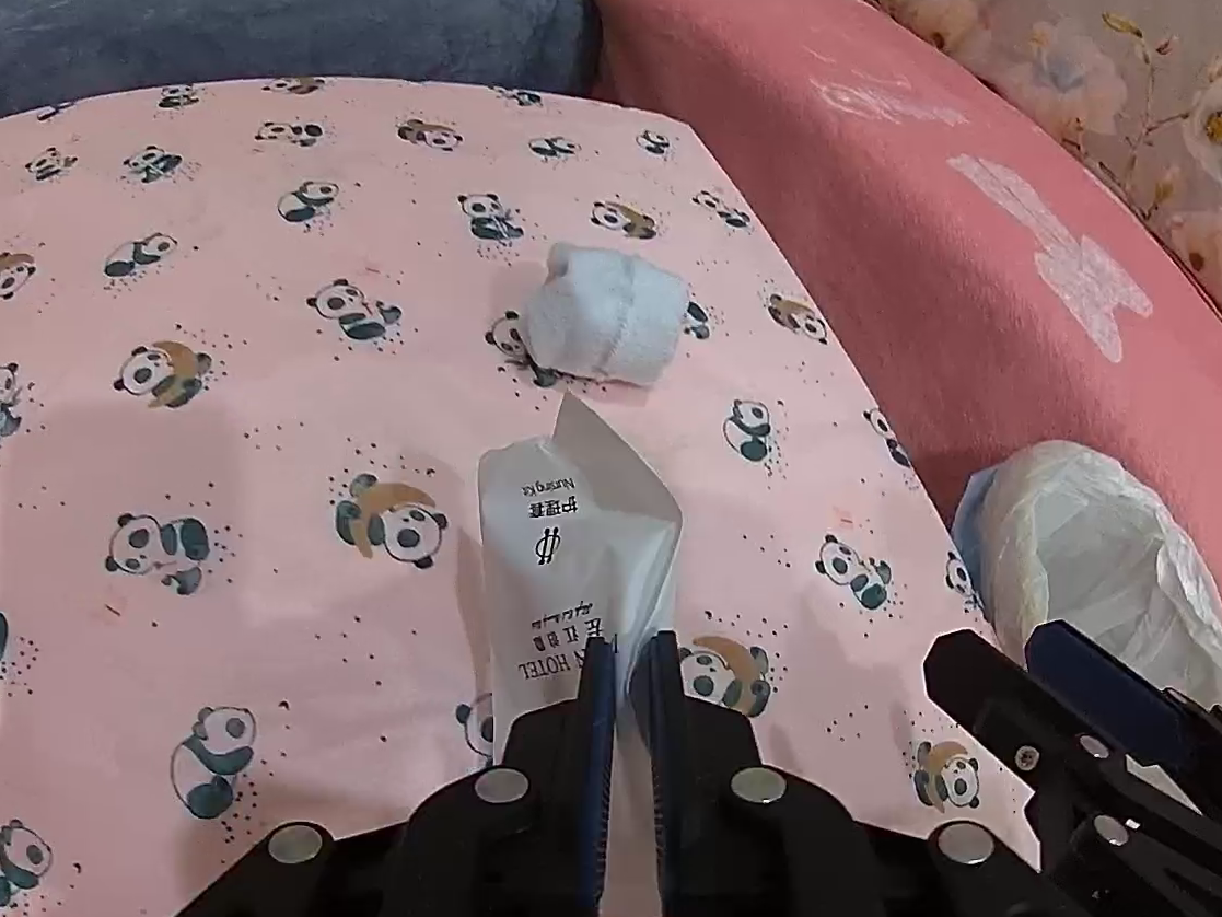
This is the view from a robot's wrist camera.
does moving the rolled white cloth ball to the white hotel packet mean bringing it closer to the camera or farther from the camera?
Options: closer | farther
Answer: closer
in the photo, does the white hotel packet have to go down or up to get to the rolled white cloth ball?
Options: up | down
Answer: up
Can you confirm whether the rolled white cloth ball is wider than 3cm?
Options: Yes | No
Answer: Yes
